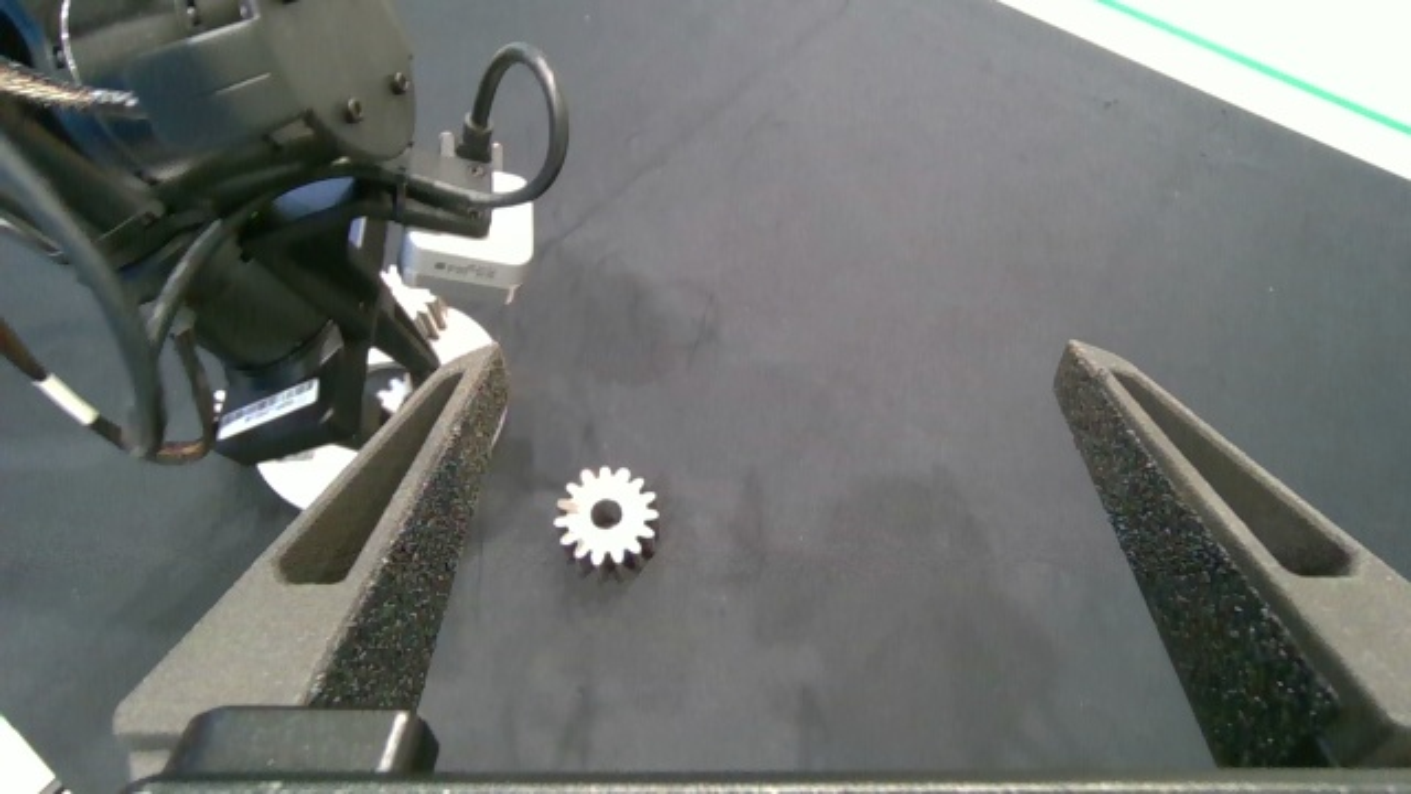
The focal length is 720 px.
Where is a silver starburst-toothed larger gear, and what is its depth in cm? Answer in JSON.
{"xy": [609, 510], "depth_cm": 36.3}
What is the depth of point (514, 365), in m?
0.425
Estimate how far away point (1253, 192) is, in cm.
52.4
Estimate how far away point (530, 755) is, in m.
0.325
